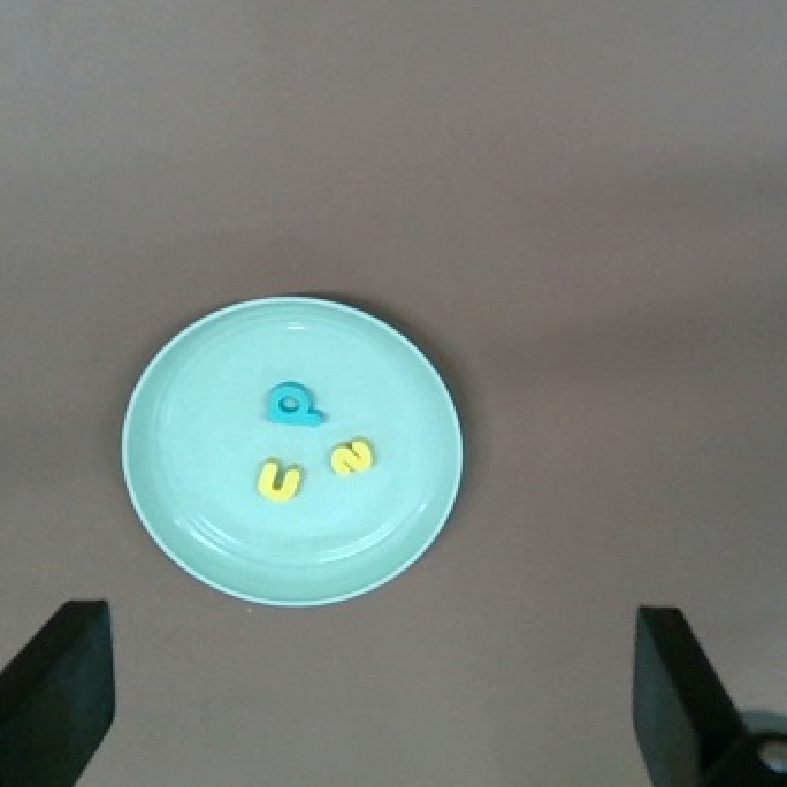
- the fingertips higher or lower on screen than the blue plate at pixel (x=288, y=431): Lower.
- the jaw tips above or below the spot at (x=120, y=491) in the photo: Below.
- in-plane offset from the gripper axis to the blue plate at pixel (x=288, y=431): Left: 0.078 m, then down: 0.062 m.
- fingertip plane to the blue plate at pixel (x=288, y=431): 0.373 m.
